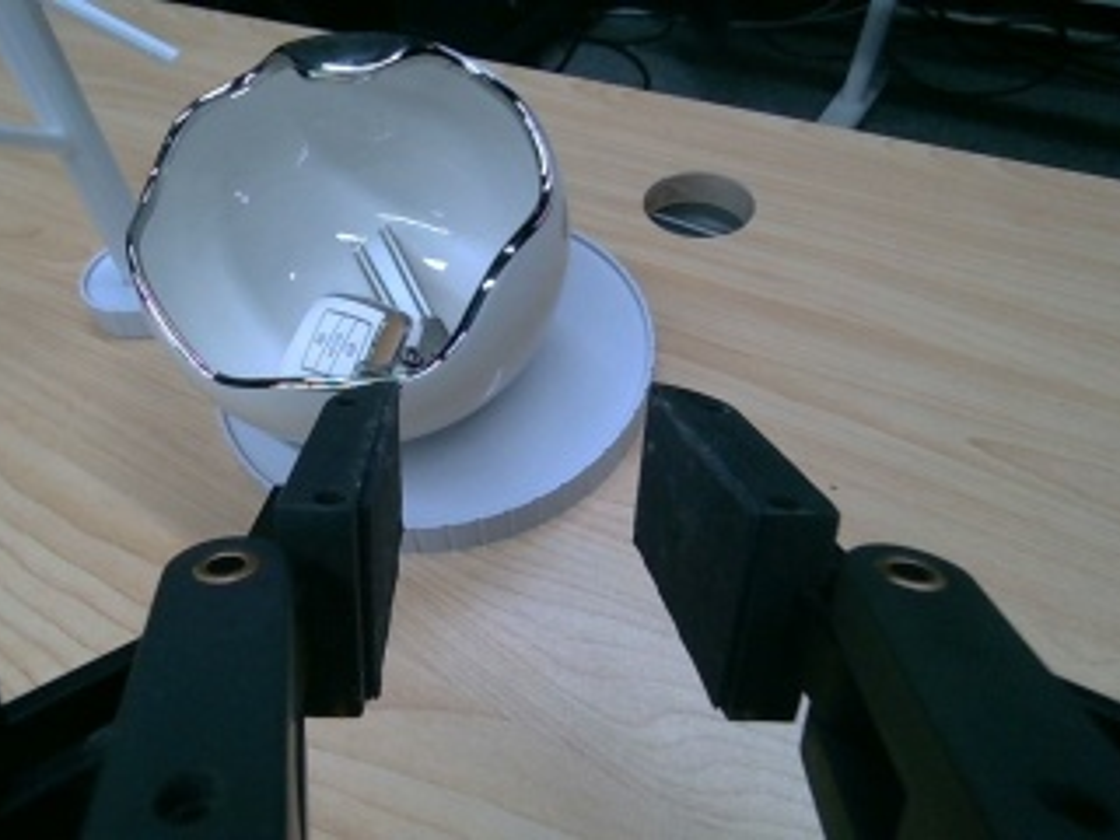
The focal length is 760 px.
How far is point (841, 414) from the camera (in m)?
0.270
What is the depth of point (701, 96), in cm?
160.6
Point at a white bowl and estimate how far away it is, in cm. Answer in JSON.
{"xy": [351, 232], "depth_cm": 28.8}
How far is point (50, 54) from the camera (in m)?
0.264
